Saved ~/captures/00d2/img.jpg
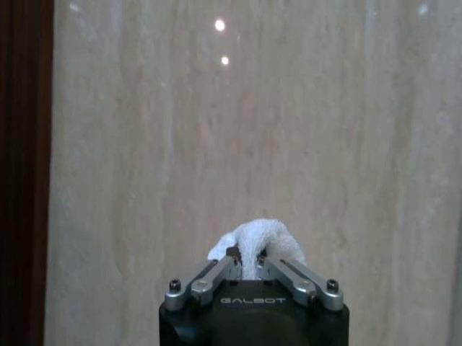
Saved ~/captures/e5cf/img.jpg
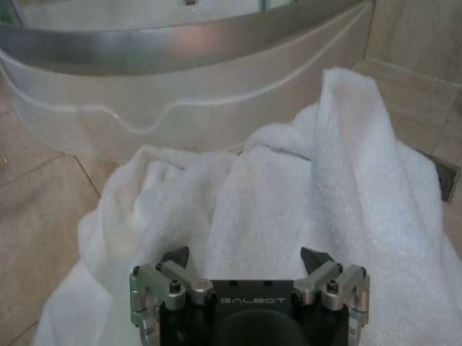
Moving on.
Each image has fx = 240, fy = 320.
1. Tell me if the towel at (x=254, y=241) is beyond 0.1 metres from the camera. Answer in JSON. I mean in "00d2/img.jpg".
{"estimate": true}
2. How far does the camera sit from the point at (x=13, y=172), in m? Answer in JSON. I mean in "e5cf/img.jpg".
{"estimate_m": 0.544}
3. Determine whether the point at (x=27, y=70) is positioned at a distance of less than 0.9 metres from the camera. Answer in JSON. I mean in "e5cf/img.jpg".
{"estimate": true}
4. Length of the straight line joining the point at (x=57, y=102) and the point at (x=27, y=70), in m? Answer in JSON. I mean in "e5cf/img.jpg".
{"estimate_m": 0.082}
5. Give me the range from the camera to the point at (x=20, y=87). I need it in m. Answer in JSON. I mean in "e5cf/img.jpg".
{"estimate_m": 0.518}
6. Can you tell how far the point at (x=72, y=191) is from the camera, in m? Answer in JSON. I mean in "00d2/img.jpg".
{"estimate_m": 0.263}
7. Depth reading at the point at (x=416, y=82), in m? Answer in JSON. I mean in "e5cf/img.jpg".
{"estimate_m": 0.644}
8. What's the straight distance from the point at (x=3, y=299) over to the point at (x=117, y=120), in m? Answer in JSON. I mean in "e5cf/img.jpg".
{"estimate_m": 0.273}
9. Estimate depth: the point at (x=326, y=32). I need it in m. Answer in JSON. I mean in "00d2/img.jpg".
{"estimate_m": 0.256}
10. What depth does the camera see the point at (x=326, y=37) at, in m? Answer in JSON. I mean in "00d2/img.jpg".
{"estimate_m": 0.256}
